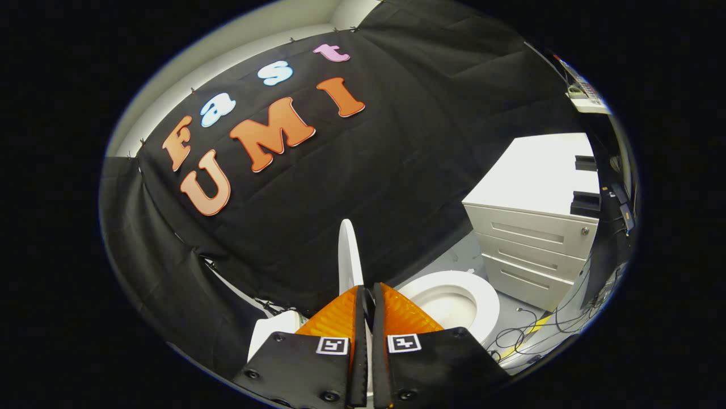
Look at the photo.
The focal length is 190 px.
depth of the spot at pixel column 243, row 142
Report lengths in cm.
81.4
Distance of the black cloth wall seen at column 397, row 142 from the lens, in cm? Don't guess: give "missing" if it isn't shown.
110.2
